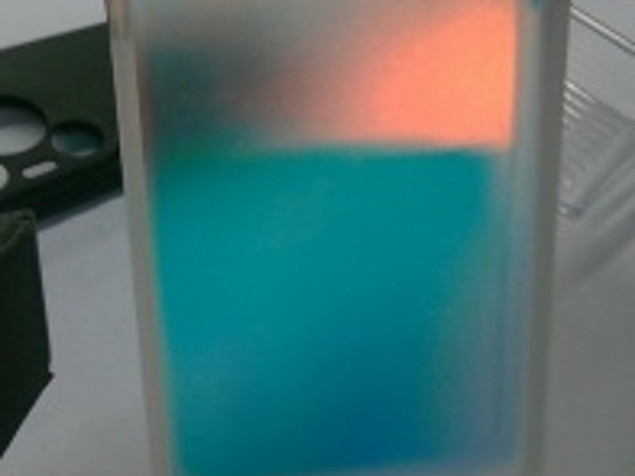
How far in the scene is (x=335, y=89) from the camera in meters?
0.111

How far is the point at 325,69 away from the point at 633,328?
0.641 feet

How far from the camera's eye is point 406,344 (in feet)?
0.403

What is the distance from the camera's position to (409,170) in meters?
0.116

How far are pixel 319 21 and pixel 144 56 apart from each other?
0.090 ft

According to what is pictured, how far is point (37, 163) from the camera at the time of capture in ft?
0.735

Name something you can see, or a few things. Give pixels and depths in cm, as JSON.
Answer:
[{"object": "translucent phone case", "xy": [335, 186], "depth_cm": 11.5}]

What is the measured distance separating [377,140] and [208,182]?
0.028 metres

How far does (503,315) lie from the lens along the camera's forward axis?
124 millimetres

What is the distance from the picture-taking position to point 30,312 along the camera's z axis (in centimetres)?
9.1

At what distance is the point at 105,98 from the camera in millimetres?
254

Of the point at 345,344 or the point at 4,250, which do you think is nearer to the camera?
the point at 4,250

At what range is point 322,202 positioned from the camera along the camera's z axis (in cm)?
11.5

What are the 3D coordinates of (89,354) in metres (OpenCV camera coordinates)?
(-0.065, 0.033, 0.196)

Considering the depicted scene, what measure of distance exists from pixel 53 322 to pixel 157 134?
11.3cm

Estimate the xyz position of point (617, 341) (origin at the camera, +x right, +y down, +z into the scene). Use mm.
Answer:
(105, 37, 253)

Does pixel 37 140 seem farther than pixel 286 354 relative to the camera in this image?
Yes
